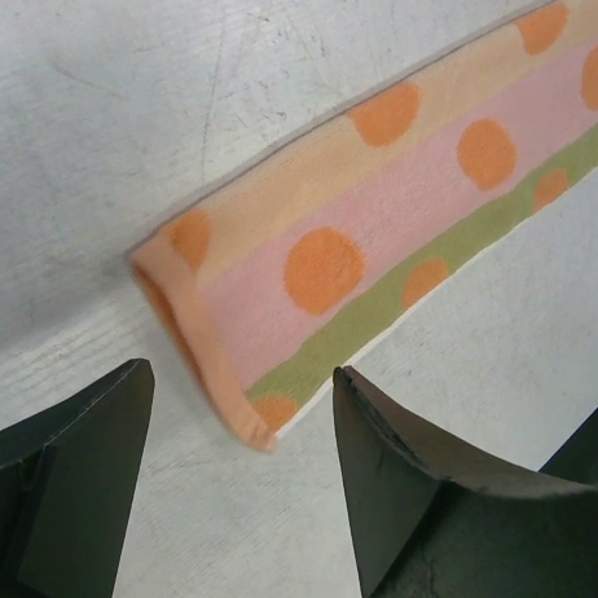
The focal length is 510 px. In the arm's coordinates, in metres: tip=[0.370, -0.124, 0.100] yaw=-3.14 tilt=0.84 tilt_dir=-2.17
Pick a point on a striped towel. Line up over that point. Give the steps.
Striped towel: pixel (364, 247)
Spot straight below the gripper: (142, 317)
Error right in the picture ~ 0.126 m
Error up in the picture ~ 0.025 m
Picture right, in the arm's axes = (cos(yaw), sin(yaw)) = (cos(-3.14), sin(-3.14)) = (-1.000, -0.002)
Picture up, in the arm's axes = (-sin(yaw), cos(yaw)) = (0.002, -1.000)
Move = error right * picture right + error up * picture up = 0.126 * (-1.000, -0.002) + 0.025 * (0.002, -1.000) = (-0.126, -0.025) m
New position = tip + move = (0.370, -0.124) + (-0.126, -0.025) = (0.244, -0.149) m
Distance to move = sqrt((-0.126)**2 + (-0.025)**2) = 0.128 m
Lined up already (within 0.02 m)? 0.128 >= 0.02, so no
